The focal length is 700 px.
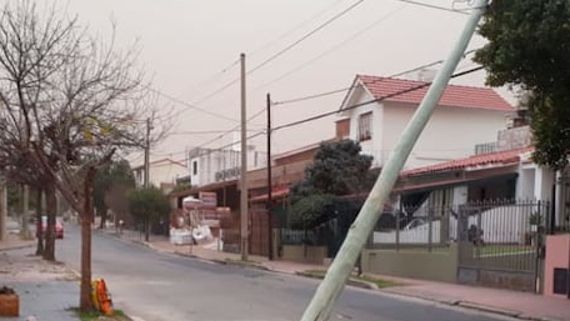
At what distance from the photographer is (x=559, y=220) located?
56.8 ft

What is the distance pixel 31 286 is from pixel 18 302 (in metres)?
5.77

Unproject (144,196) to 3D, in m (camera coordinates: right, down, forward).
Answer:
(-11.25, 2.91, 55.87)

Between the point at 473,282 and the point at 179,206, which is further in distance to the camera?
the point at 179,206

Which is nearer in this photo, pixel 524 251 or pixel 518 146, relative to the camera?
pixel 524 251

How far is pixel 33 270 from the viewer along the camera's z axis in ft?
73.3

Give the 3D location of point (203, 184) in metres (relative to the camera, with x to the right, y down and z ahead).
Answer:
(-7.55, 2.20, 64.55)

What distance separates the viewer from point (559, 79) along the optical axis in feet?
35.5

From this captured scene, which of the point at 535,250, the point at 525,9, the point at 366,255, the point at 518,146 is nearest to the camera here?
the point at 525,9

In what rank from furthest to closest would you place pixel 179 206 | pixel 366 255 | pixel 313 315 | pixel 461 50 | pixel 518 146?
pixel 179 206, pixel 518 146, pixel 366 255, pixel 461 50, pixel 313 315

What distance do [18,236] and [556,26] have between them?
5419 centimetres

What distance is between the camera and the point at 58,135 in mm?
15956

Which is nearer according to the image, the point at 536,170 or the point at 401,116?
the point at 536,170

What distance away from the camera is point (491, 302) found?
15870 millimetres

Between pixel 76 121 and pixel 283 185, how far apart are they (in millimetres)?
22935

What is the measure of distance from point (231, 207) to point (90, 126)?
1249 inches

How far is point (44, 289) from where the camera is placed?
1658 cm

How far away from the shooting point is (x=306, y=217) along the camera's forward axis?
2957 centimetres

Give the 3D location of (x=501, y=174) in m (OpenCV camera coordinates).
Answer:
(8.16, 0.53, 26.61)

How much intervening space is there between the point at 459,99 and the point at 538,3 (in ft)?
97.5

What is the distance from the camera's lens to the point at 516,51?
33.5ft

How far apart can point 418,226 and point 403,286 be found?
382cm

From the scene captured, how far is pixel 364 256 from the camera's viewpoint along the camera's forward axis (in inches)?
990
